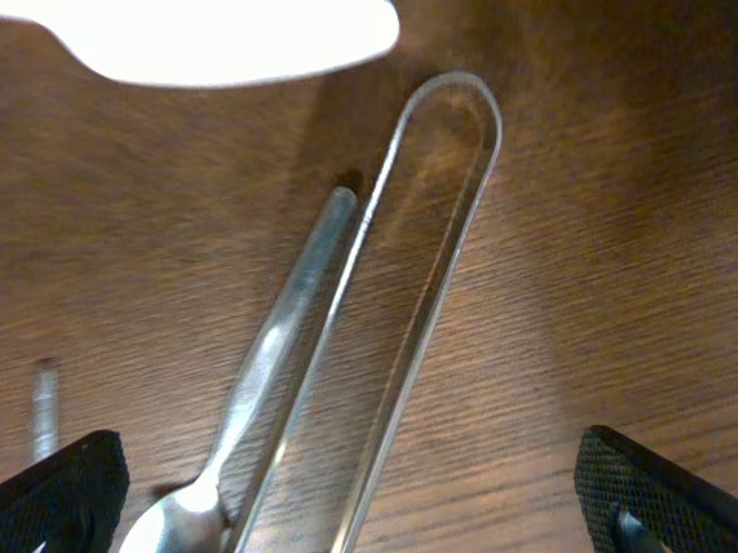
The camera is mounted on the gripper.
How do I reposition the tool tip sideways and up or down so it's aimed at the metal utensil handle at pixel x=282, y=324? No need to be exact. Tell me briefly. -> 2 cm to the left and 0 cm up, then it's aligned.
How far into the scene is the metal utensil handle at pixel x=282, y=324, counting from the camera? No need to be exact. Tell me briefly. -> 14 cm, roughly.
